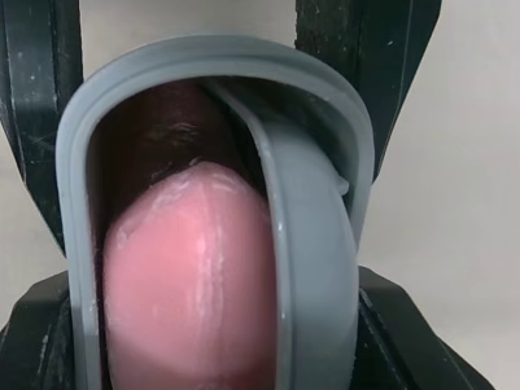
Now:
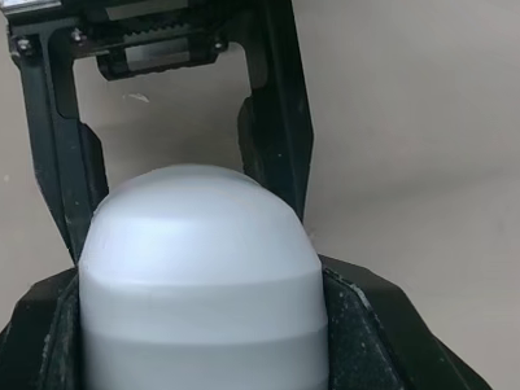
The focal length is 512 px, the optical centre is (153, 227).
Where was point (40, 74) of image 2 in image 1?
moved
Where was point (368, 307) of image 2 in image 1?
on the gripper
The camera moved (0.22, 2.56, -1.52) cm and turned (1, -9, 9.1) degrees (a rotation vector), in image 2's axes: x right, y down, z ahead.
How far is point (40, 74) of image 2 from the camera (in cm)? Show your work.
In image 1: it moved, so can't triangulate
Estimated depth ≈ 12.3 cm
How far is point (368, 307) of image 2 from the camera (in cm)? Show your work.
In image 1: it moves with the camera, so can't triangulate
Estimated depth ≈ 7.2 cm
